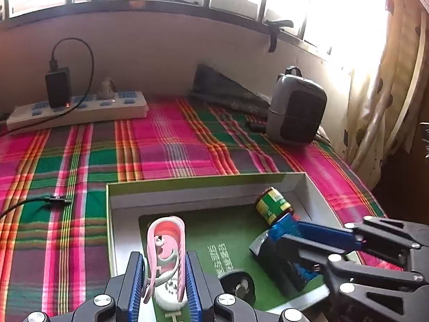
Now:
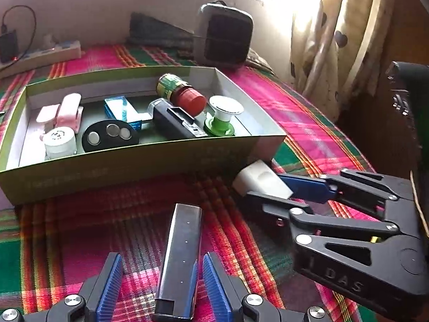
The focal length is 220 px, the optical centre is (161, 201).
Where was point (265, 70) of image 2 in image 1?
[324, 143]
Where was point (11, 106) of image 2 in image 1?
[77, 193]
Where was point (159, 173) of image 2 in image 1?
out of view
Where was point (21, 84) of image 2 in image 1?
[80, 149]
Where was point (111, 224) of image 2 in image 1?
out of view
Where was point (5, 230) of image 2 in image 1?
out of view
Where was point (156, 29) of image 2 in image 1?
[223, 87]
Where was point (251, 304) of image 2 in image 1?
on the gripper
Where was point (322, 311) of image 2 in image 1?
on the gripper
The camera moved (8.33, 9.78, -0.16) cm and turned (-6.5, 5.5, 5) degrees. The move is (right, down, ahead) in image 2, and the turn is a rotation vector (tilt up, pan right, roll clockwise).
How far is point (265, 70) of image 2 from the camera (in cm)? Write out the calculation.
In image 1: (324, 143)
Lens distortion: too large to triangulate
Depth: about 42.4 cm
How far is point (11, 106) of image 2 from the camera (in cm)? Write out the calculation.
In image 1: (77, 193)
Lens distortion: too large to triangulate
Depth: about 22.1 cm
